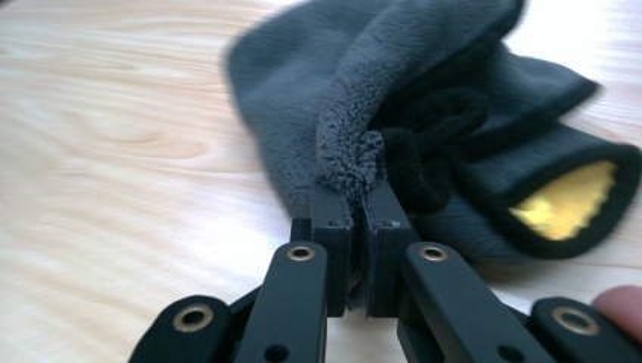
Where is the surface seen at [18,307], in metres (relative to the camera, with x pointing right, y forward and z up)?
(-0.154, 0.168, -0.065)

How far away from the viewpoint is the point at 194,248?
0.555 ft

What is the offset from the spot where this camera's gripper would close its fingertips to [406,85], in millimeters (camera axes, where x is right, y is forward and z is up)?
(24, 14, 43)

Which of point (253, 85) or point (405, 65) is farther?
point (253, 85)

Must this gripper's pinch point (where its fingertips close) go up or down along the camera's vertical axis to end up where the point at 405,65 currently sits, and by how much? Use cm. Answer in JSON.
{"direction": "up", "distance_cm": 4.6}

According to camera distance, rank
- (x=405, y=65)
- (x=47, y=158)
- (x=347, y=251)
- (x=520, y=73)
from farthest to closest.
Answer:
(x=47, y=158) > (x=520, y=73) > (x=405, y=65) > (x=347, y=251)

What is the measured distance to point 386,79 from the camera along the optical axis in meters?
0.11

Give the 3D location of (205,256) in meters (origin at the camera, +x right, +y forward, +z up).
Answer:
(-0.058, 0.166, -0.038)

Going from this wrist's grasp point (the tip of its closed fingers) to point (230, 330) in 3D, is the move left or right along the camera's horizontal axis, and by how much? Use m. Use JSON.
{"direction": "left", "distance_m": 0.024}

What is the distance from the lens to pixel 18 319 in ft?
0.54

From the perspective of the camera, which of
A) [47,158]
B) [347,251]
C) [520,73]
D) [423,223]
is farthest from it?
[47,158]

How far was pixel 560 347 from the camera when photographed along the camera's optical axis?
50 millimetres

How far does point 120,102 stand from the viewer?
0.26m

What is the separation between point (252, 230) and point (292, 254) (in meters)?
0.10

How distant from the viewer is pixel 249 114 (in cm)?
16.1

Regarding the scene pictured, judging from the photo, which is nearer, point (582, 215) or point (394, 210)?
point (394, 210)

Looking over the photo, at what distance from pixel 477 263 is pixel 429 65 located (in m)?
0.08

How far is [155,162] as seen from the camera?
0.21 metres

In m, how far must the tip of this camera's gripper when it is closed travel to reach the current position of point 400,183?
0.02

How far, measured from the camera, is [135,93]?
258mm

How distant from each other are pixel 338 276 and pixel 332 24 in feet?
0.45

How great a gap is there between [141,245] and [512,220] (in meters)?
0.18

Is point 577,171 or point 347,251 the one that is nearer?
point 347,251

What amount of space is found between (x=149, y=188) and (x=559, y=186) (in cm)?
21.1

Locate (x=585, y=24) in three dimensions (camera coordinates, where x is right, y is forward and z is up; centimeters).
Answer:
(17.1, 21.2, 10.1)

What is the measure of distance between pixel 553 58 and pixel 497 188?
125 millimetres

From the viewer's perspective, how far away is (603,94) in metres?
0.18
